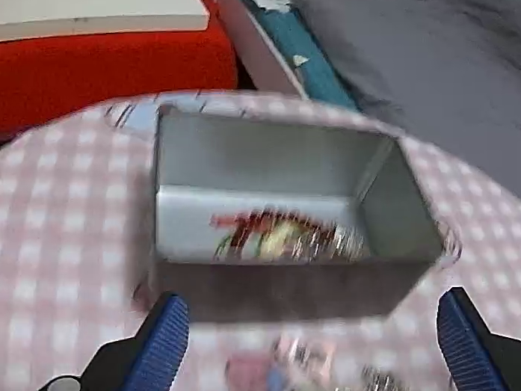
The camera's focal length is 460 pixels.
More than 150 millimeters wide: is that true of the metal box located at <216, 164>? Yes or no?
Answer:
no
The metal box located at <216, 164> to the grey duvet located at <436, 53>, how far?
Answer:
It's about 0.907 meters.
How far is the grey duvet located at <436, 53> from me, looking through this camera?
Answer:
The grey duvet located at <436, 53> sits about 1.054 meters away.
